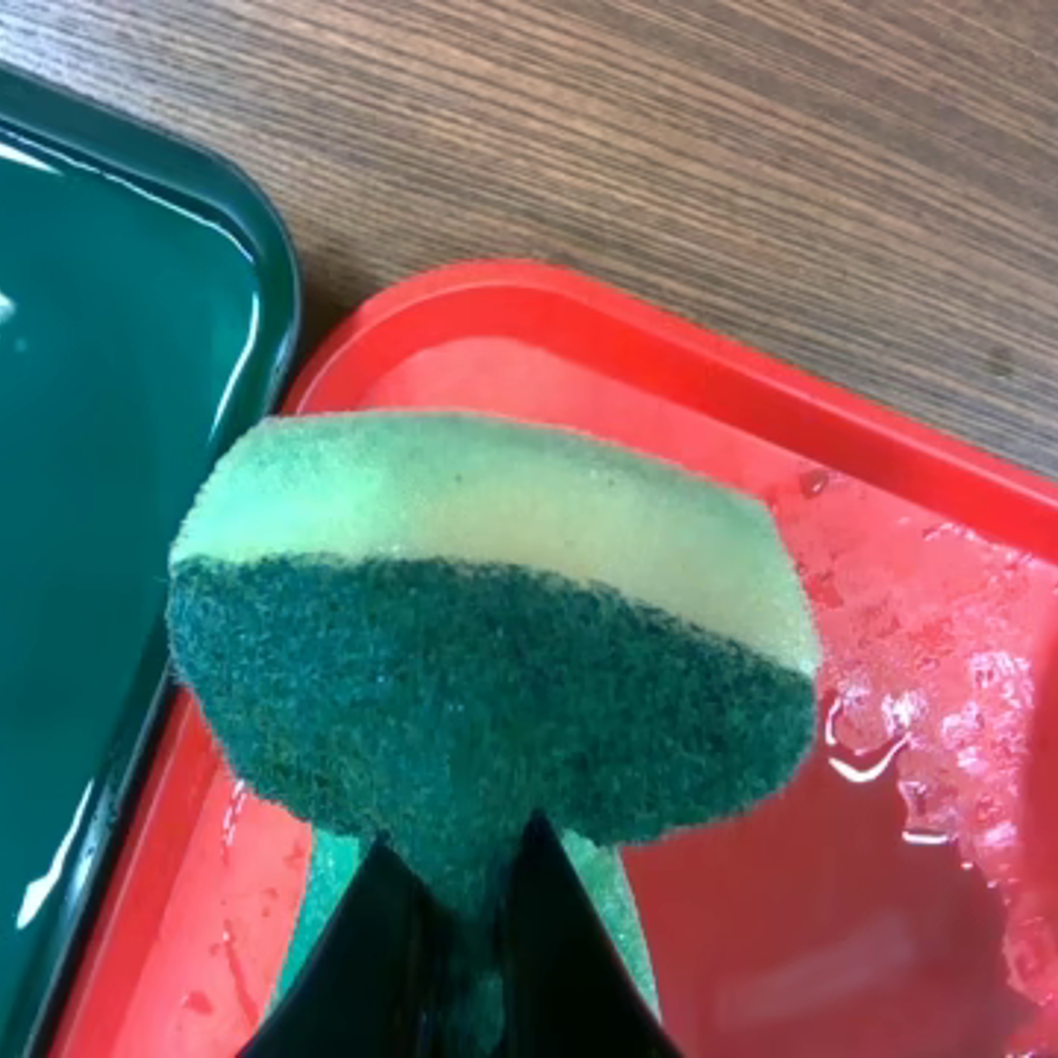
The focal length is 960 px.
the green sponge at (492, 636) width:
2.0 in
depth at the green sponge at (492, 636):
3.1 in
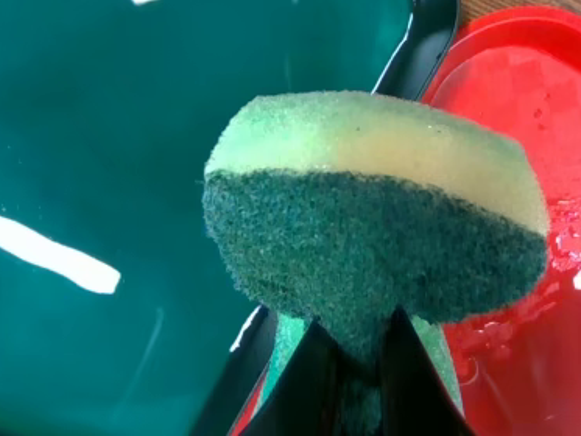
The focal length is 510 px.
depth at the dark green tray:
7.4 in
